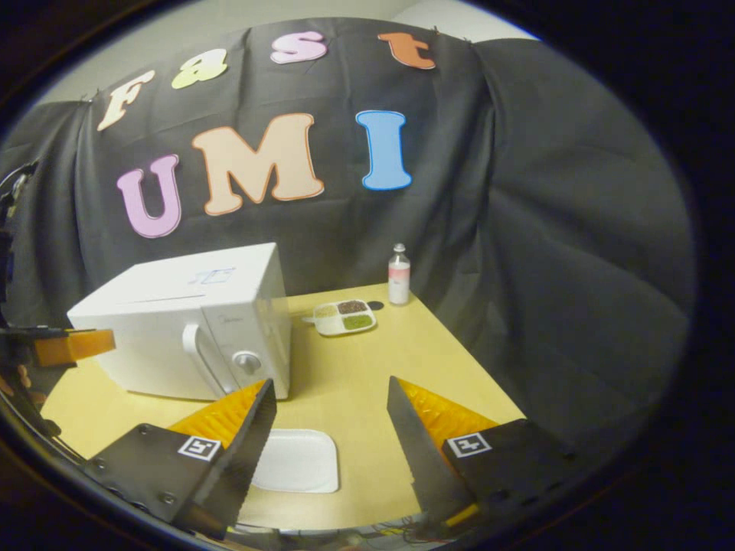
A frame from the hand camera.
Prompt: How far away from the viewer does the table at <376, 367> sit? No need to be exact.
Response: 0.48 m

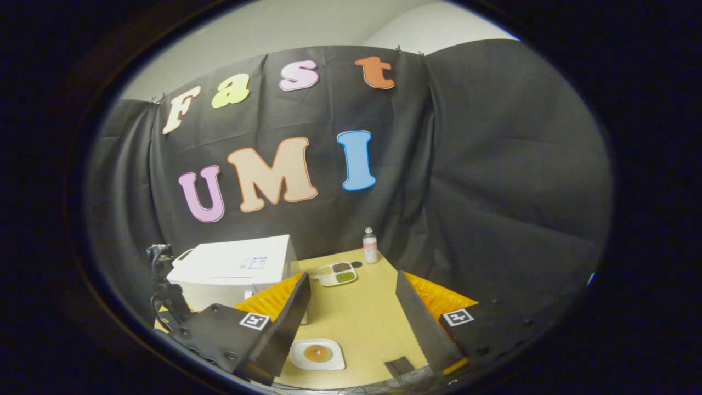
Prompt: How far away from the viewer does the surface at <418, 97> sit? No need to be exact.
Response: 0.80 m

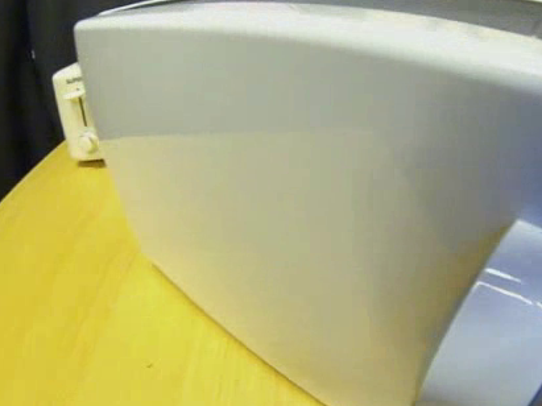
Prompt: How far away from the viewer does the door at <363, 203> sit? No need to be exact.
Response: 0.11 m

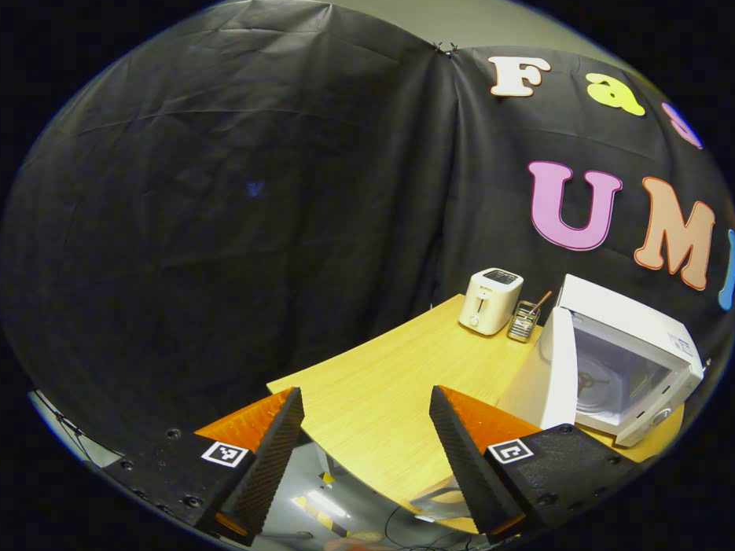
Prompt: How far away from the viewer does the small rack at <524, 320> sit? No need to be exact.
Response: 0.60 m

